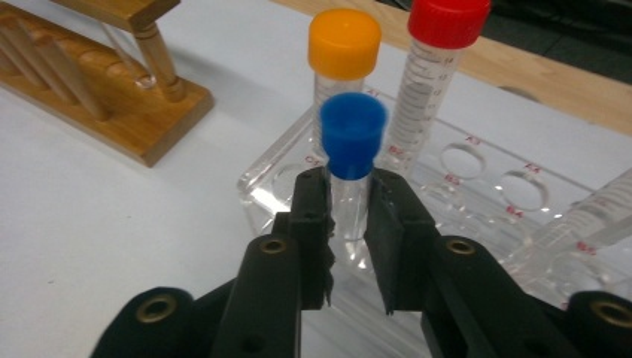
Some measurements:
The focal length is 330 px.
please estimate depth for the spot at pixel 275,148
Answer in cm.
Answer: ~12.7 centimeters
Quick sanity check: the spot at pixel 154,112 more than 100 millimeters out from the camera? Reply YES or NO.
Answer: YES
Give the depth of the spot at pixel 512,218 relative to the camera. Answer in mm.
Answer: ~116 millimeters
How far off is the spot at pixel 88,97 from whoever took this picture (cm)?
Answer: ~19.6 centimeters
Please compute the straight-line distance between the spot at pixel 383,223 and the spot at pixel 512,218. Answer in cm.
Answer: ~6.2 centimeters
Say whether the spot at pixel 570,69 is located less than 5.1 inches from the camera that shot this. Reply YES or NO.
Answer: NO
